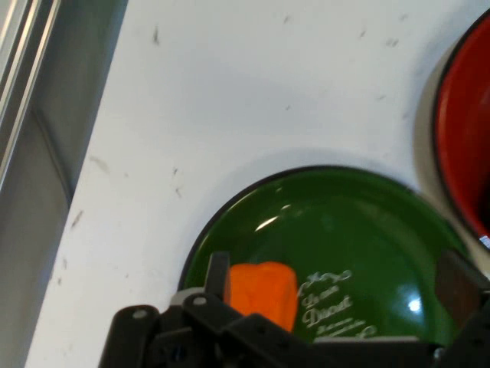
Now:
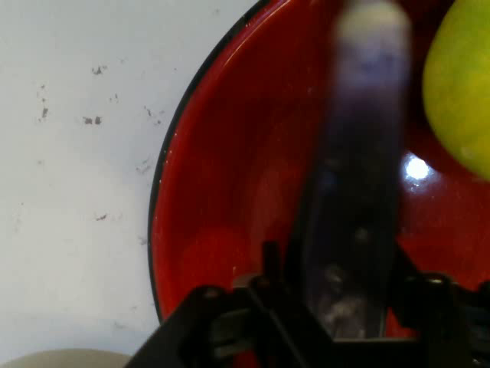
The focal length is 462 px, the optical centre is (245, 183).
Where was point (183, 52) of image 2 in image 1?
[455, 18]
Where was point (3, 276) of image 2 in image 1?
[306, 122]
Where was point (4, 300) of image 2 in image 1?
[302, 136]
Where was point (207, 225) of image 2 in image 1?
[462, 100]
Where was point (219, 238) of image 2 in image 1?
[465, 112]
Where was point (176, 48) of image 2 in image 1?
[451, 16]
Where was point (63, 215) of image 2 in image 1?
[356, 93]
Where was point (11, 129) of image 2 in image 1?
[336, 42]
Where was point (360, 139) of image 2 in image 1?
out of view
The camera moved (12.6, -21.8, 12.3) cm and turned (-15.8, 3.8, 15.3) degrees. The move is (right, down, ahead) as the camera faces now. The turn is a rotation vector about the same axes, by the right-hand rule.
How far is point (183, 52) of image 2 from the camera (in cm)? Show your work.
Match in image 1: (455, 18)
Lens distortion: small
Without the rotation = (455, 18) rotated by (15.8, -3.8, -15.3) degrees = (375, -194)
Disparity in y = -194 - 52 = -246 px
Pixels from centre = -194 - 183 = -377 px
Depth = (focal length * move down - pixels from centre * move ahead) / disparity = (462 * (-21.8) - (-377) * 12.3) / (-246) = (-10071.6 - (-4637.1)) / (-246) = -5434.5 / (-246) = 22.1 cm
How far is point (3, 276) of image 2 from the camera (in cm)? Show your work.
Match in image 1: (306, 122)
Lens distortion: small
Without the rotation = (306, 122) rotated by (15.8, -3.8, -15.3) degrees = (241, -25)
Disparity in y = -25 - 276 = -301 px
Pixels from centre = -25 - 183 = -208 px
Depth = (focal length * move down - pixels from centre * move ahead) / disparity = (462 * (-21.8) - (-208) * 12.3) / (-301) = (-10071.6 - (-2558.4)) / (-301) = -7513.2 / (-301) = 25.0 cm
